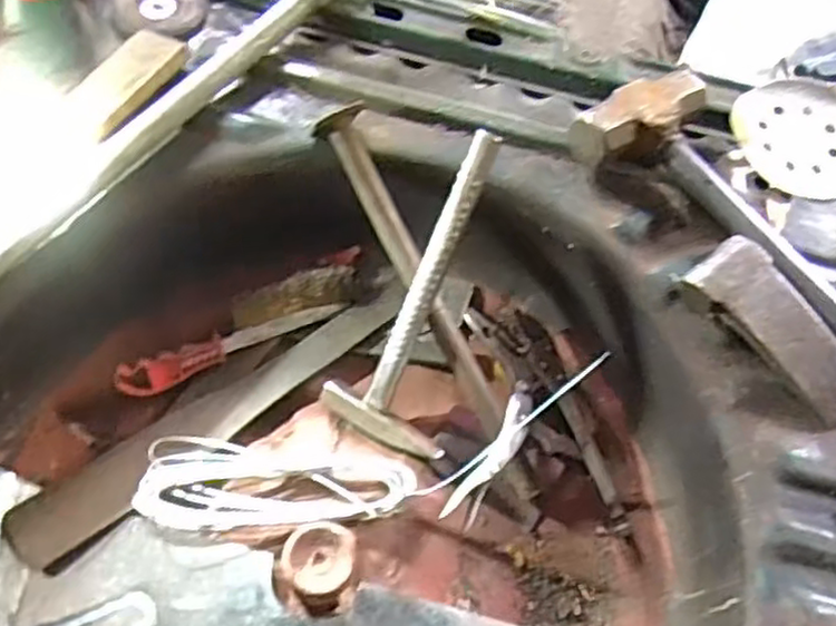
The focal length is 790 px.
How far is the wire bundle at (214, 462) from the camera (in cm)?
66.1
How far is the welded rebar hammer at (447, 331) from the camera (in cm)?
66.1
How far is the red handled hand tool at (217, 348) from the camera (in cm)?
73.0
